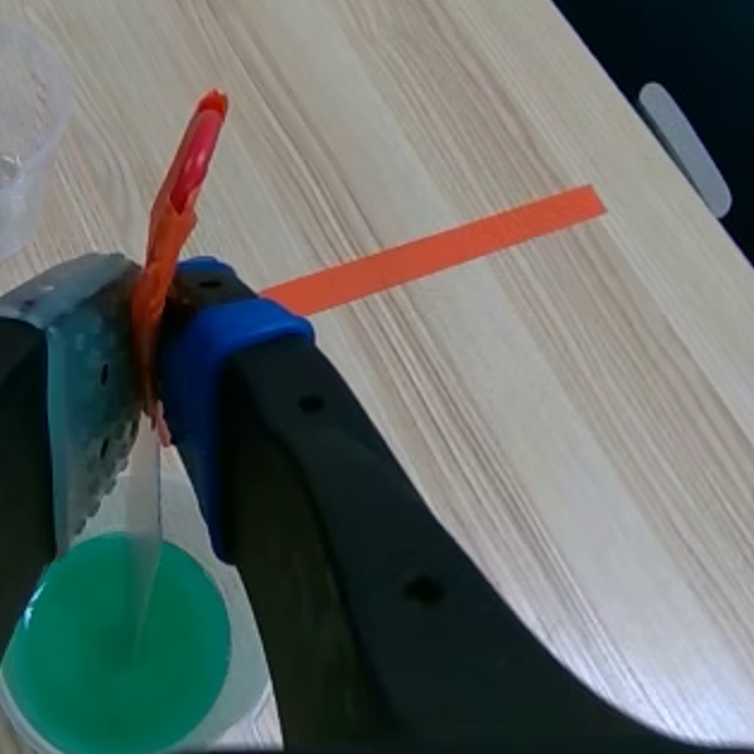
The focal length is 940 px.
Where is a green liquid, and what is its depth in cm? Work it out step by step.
Pixel: (111, 695)
Edge pixels: (66, 753), (179, 550)
Apparent span = sqrt((179 - 66)**2 + (753 - 550)**2) = 232 px
Physical span ~ 8.0 cm
Distance = focal length * physical span / apparent span = 940 * 8.0 / 232 = 32.4 cm
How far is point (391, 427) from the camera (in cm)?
43.2
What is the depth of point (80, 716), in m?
0.34
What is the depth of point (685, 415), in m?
0.46
